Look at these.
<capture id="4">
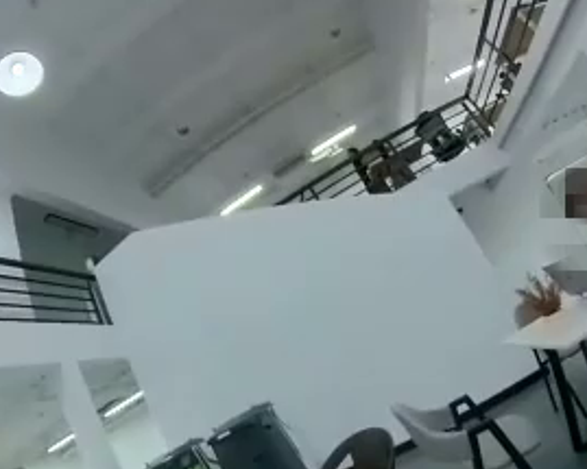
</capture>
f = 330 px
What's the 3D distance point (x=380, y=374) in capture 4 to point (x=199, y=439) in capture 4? about 193 centimetres
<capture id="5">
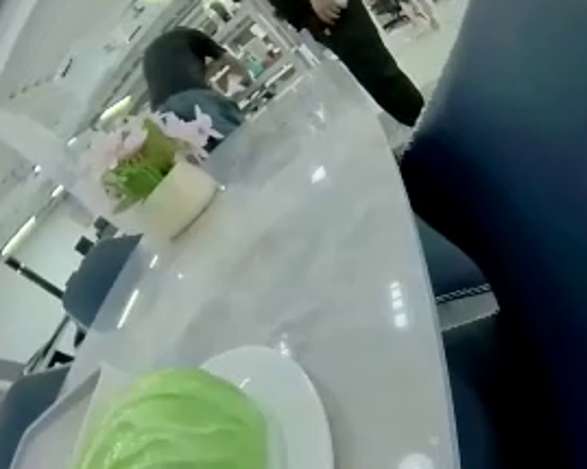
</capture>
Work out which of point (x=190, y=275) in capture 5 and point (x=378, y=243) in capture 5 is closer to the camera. point (x=378, y=243) in capture 5
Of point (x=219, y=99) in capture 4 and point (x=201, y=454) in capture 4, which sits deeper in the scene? point (x=219, y=99) in capture 4
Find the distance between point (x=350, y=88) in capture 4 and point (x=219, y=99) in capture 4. about 275 centimetres
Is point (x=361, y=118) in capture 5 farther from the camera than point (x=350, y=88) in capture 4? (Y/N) N
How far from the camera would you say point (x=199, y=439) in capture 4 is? about 277 centimetres
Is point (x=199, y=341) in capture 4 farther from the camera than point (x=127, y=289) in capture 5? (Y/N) Y
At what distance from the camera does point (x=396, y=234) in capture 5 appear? about 17 centimetres
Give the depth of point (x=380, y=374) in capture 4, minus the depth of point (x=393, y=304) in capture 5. 262 centimetres
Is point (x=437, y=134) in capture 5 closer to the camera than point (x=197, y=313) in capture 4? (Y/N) Y
